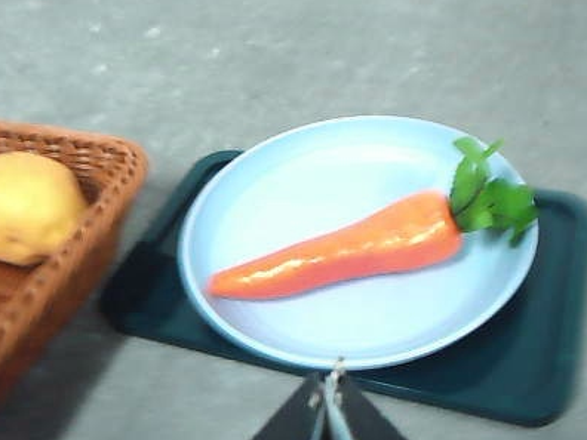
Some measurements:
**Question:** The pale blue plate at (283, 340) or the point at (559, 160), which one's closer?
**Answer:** the pale blue plate at (283, 340)

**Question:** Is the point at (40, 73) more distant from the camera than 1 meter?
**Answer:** no

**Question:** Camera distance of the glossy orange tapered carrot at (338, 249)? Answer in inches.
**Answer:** roughly 14.1 inches

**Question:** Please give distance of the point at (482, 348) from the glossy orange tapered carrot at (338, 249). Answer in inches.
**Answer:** roughly 3.6 inches

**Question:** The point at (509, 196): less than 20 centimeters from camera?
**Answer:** no

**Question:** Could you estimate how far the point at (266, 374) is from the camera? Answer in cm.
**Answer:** roughly 35.1 centimeters

